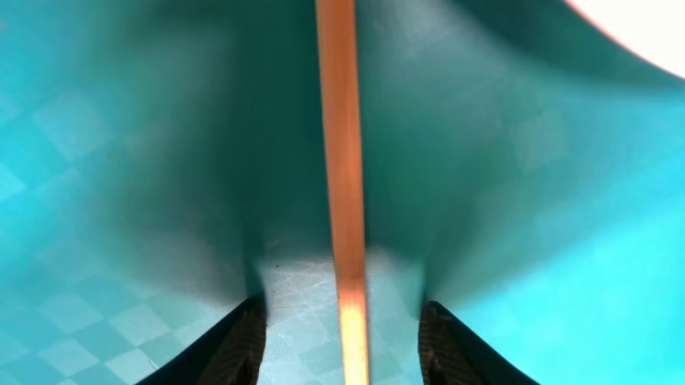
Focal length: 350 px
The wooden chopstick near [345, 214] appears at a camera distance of 80 mm.
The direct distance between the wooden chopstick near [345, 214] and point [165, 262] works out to 48 mm.
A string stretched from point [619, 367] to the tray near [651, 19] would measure 107 mm.
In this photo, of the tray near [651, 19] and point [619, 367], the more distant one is point [619, 367].
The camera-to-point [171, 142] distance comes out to 74 mm.
